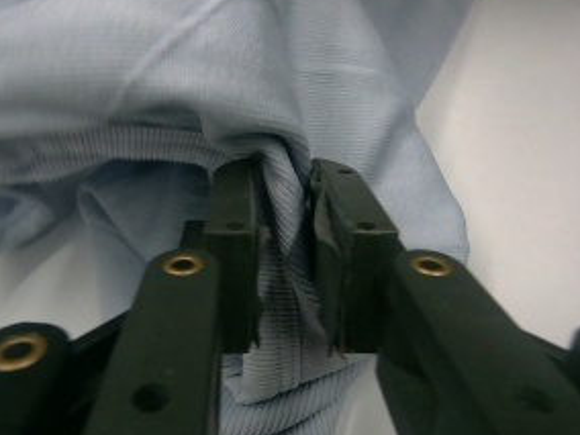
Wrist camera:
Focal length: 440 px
<question>distance from point 405,35 to the cloth located at 125,72, in centimeters? Reply in plain English.</question>
<answer>The distance of point 405,35 from the cloth located at 125,72 is about 14.7 cm.</answer>
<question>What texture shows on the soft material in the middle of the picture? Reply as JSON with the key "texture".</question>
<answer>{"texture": "fine ribbed lines"}</answer>
<question>Could you estimate how far the cloth located at 125,72 is from the camera, in centimeters? Reply in plain English.</question>
<answer>The cloth located at 125,72 is at a depth of 8.6 cm.</answer>
<question>How far off is point 405,35 from whoever took this picture, in centimeters? Reply in plain English.</question>
<answer>The distance between the lens and point 405,35 is 19.7 cm.</answer>
<question>Work out how far point 207,33 is from the camera's viewpoint. I need it in centimeters. Reply in plain English.</question>
<answer>The distance between the lens and point 207,33 is 9.1 cm.</answer>
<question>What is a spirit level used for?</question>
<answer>It is used to check whether a surface is perfectly horizontal or vertical.</answer>
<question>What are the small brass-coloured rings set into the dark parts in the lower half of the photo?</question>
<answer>They look like round metal fittings, such as bushings or fasteners, on the gripper's fingers.</answer>
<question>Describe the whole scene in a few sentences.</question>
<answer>A black two-fingered gripper reaches in from the bottom of the view, with a fold of light blue fabric between its jaws. The rest of the fabric is bunched and draped around it, resting over a plain white surface.</answer>
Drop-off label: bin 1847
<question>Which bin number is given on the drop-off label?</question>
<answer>Bin 1847</answer>
